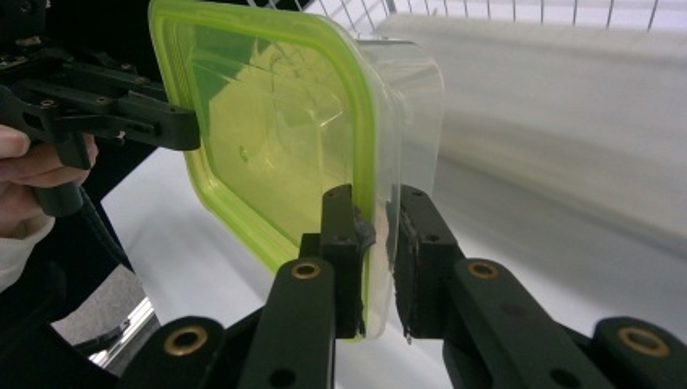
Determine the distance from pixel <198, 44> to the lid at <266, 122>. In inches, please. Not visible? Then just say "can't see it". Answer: 2.1 inches
